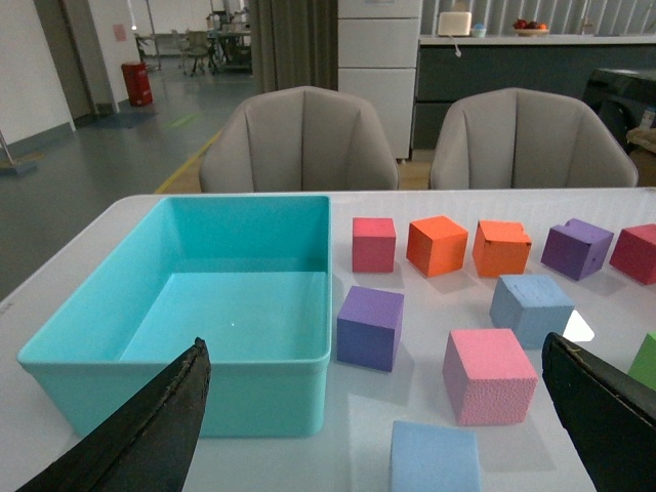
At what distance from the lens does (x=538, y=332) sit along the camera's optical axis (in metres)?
0.436

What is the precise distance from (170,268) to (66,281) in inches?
5.99

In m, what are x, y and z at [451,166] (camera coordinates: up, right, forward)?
(0.201, 0.291, 0.959)

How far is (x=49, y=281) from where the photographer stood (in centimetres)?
57.6

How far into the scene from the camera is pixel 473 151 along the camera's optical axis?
39.87 inches

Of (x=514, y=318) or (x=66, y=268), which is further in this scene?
(x=66, y=268)

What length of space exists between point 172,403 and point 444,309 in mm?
471

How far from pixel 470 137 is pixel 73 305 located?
93.3 centimetres

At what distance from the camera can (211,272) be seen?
1.925 ft

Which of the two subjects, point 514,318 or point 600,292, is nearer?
point 514,318

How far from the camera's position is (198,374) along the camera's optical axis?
9.2 centimetres

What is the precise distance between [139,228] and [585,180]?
98.3 cm

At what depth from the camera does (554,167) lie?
1.012m

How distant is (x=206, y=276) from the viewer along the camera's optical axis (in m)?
0.579

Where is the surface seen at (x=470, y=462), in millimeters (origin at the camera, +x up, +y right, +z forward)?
(-140, 95, 270)

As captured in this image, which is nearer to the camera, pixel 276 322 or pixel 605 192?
pixel 276 322

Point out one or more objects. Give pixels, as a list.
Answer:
- polished grey floor (104, 169)
- white wall (31, 62)

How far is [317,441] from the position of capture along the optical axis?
35.4 centimetres
